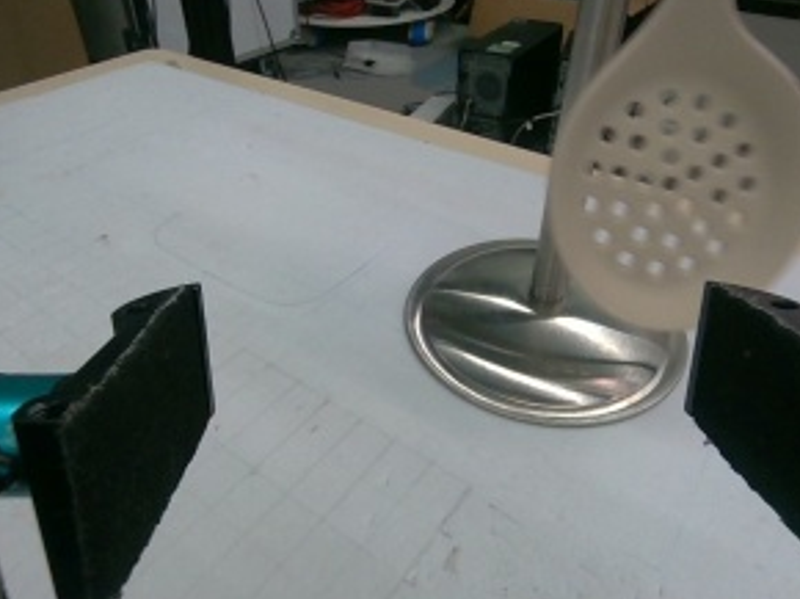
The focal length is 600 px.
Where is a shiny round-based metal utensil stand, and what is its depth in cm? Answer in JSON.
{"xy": [555, 368], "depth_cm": 28.2}
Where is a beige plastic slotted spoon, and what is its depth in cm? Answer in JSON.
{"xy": [688, 169], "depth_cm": 20.2}
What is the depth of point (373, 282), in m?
0.350
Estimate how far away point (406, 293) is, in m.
0.340
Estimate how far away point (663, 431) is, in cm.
26.1
